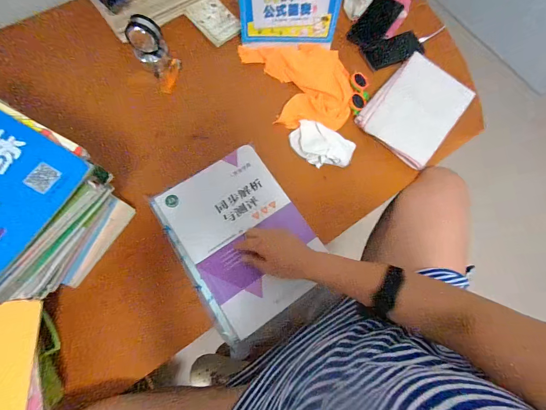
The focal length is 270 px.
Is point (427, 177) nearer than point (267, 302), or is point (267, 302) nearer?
point (267, 302)

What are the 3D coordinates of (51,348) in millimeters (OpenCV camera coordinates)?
(-366, 236, 452)

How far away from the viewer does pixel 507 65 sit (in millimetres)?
634

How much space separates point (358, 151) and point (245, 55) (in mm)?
340

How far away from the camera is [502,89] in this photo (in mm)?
646

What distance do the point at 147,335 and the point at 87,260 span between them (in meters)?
0.182

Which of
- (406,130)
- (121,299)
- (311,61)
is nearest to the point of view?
(121,299)

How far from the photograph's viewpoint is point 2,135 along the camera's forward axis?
1.040ft

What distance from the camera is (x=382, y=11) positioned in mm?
678

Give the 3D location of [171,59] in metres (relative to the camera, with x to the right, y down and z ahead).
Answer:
(-0.229, -0.326, 0.615)

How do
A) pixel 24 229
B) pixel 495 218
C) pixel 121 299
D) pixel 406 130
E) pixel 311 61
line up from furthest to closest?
pixel 311 61, pixel 406 130, pixel 121 299, pixel 495 218, pixel 24 229

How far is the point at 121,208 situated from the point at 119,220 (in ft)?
0.075

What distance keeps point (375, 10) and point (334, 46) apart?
0.140 meters

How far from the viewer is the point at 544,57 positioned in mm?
570

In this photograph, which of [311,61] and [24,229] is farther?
[311,61]

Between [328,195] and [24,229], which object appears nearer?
[24,229]

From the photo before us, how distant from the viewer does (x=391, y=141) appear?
0.586 metres

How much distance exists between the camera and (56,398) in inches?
17.15

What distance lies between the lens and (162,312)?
1.823 ft

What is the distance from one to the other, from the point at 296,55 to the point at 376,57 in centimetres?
19.5

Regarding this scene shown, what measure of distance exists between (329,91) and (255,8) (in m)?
0.226

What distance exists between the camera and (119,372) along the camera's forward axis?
0.480 metres

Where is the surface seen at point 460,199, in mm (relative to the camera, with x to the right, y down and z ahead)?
(350, -10, 510)
